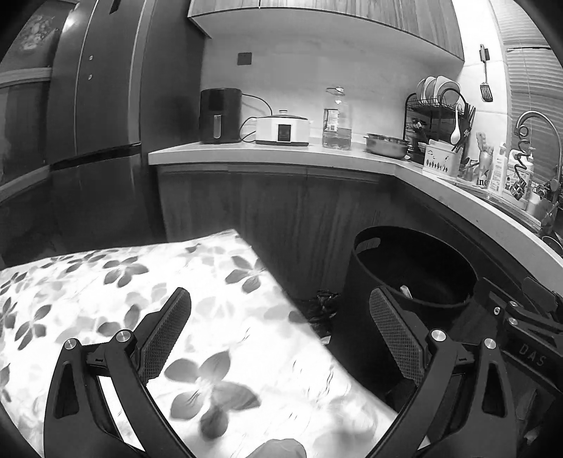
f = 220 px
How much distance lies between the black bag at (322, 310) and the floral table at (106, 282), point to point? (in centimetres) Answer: 71.2
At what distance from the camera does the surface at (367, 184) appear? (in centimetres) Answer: 78.3
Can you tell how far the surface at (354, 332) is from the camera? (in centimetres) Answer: 29.3
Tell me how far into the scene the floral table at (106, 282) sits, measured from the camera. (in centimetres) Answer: 27.5
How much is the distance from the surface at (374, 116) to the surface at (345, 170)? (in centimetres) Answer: 70.6
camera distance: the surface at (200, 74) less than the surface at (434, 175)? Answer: nope
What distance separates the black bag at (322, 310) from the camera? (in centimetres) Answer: 77.7
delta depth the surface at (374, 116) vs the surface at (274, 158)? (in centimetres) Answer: 39.4
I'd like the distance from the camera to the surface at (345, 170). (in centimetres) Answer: 76.7
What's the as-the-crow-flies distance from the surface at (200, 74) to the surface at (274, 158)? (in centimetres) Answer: 89.3
